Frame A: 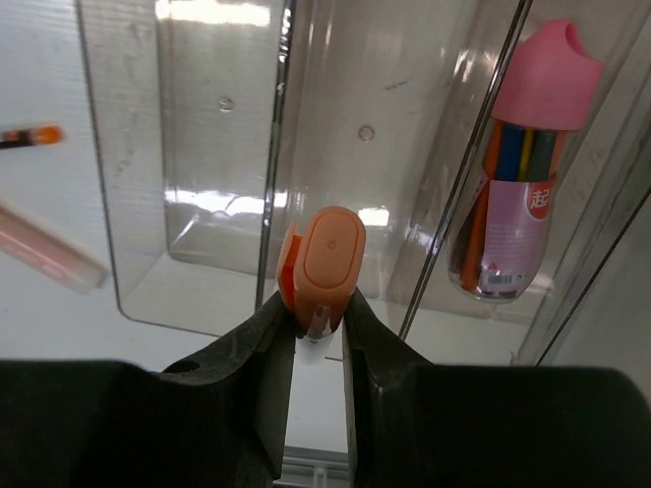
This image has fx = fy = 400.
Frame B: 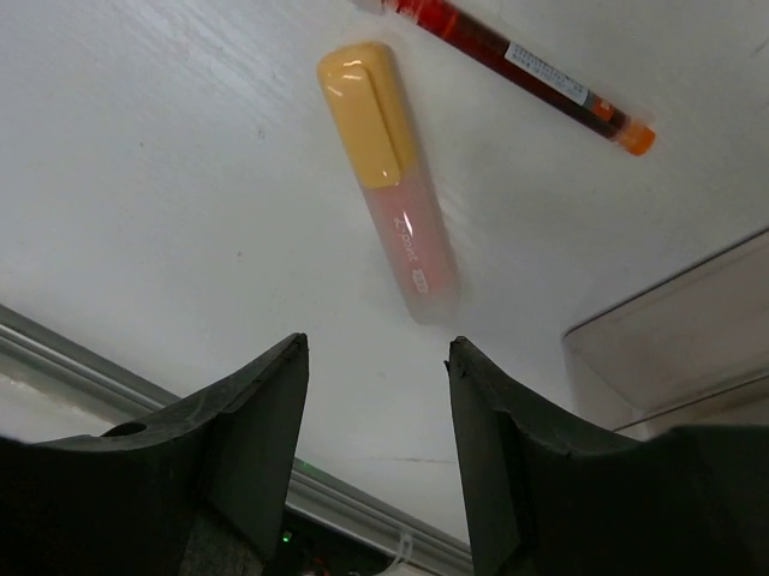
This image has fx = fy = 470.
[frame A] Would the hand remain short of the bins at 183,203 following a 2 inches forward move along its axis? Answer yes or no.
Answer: Yes.
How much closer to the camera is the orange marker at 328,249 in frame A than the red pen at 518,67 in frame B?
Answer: 1.1 inches.
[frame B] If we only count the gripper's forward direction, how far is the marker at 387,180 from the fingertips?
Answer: 2.1 inches.
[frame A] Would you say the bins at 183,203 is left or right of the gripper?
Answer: Left.
